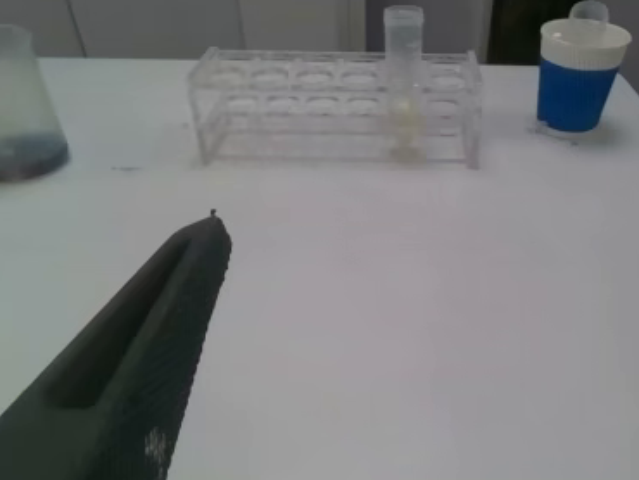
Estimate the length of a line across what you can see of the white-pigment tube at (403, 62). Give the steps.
True span ≈ 12.4 cm
Opposite edges: (403, 5), (405, 161)
Span in the image = √((405 - 403)² + (161 - 5)²) = 156 px
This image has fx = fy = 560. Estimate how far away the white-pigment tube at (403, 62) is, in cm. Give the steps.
Depth = focal length · true span / span in the image = 560 · 12.4 / 156 = 44.5 cm
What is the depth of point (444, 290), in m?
0.36
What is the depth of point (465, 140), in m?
0.48
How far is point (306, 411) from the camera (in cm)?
29.2
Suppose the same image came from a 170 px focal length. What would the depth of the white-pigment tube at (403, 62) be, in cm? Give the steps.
Depth = focal length · true span / span in the image = 170 · 12.4 / 156 = 13.5 cm
